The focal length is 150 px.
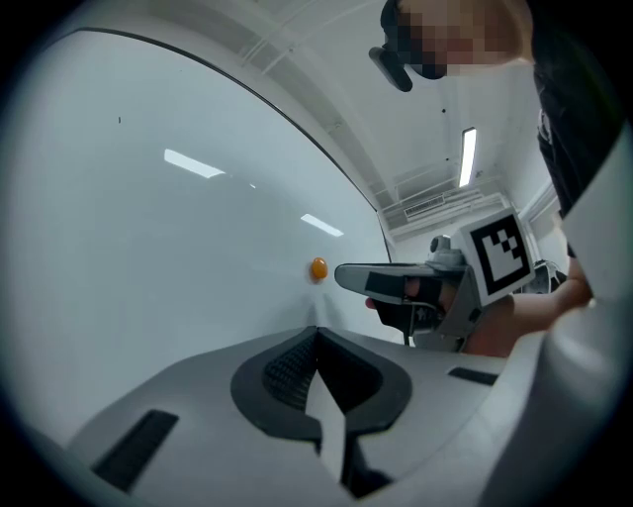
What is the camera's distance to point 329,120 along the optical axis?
5.409ft

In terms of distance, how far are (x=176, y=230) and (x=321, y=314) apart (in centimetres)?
18.3

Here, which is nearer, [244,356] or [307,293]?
[244,356]

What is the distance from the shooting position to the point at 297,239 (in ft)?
0.645

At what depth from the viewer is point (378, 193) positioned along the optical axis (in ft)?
9.706

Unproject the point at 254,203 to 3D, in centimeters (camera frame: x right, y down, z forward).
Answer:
(-6.8, -5.7, 15.7)

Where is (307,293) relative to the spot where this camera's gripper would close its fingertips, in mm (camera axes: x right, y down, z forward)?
(-18, -4, 72)

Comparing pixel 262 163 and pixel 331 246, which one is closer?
pixel 262 163

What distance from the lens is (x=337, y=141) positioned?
1.970m

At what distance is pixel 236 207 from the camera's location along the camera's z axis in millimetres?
139

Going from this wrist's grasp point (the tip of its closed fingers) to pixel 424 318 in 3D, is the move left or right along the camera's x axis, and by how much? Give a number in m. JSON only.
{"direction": "right", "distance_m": 0.122}

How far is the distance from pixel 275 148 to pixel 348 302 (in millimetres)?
294

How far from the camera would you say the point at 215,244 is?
0.113m

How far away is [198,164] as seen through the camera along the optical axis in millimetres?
112

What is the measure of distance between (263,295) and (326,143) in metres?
2.191

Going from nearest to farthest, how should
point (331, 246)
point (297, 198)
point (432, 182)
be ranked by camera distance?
1. point (297, 198)
2. point (331, 246)
3. point (432, 182)

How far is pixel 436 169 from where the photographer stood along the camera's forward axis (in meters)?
2.262

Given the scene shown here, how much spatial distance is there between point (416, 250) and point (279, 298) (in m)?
3.992

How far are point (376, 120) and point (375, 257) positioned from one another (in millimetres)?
2291

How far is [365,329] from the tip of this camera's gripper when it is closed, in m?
0.215

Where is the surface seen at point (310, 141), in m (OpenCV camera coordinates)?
(-0.014, -0.296, 0.337)

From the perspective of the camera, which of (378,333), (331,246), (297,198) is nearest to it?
(297,198)

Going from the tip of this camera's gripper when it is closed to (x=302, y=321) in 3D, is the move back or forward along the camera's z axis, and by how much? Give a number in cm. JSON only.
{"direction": "forward", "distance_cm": 5.3}

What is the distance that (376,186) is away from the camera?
9.425 feet

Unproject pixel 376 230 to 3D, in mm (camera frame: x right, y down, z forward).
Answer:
(244, -94, 568)

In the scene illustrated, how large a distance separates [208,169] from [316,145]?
347 millimetres
